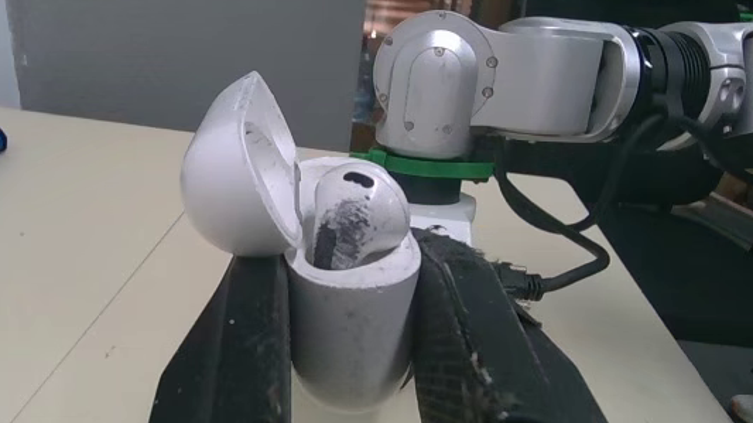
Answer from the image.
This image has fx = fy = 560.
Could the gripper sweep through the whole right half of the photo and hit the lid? no
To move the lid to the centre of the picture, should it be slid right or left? right
